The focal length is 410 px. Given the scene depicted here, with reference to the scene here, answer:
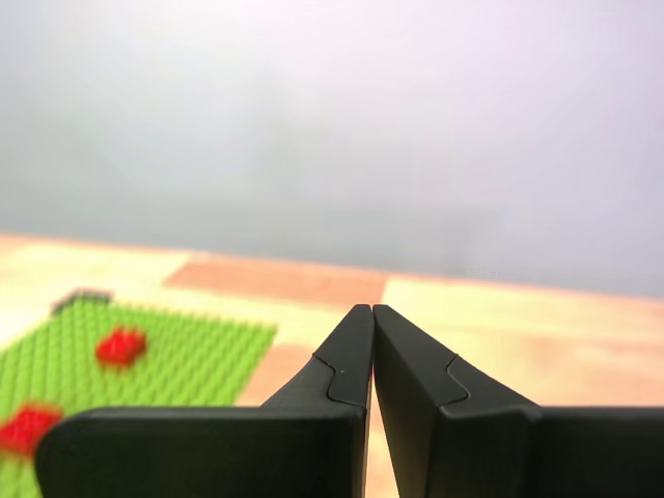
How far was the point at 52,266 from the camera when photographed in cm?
57.5

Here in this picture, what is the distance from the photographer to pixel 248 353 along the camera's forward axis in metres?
0.403

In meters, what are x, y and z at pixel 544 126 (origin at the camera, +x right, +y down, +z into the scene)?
(0.432, -0.259, 0.856)

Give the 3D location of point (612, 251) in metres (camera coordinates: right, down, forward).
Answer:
(0.628, 0.006, 0.932)

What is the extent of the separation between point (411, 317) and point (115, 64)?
38.19 inches

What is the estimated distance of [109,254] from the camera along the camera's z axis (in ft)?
1.994

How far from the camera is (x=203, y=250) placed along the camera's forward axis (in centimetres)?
117.2

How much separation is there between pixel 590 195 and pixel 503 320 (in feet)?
2.012

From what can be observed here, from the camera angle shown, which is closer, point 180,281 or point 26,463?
point 26,463

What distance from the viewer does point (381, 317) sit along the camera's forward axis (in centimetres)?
9.5

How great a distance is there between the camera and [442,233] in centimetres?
101.2

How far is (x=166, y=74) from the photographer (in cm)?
97.4

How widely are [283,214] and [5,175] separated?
83.0cm

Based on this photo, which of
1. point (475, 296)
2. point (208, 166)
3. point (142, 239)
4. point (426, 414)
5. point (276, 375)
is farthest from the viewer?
point (142, 239)

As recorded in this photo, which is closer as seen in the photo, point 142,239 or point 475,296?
point 475,296

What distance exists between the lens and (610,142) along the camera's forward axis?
2.758 ft

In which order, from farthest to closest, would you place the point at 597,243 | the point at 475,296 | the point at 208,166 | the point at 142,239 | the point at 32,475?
the point at 142,239, the point at 208,166, the point at 597,243, the point at 475,296, the point at 32,475

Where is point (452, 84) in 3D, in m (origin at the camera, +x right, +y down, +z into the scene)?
(0.241, -0.348, 0.863)

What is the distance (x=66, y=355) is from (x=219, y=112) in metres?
0.736

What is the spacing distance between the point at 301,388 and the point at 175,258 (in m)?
0.575

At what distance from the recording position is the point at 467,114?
2.892 feet

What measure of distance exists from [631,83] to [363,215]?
613mm

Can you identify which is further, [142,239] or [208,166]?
[142,239]
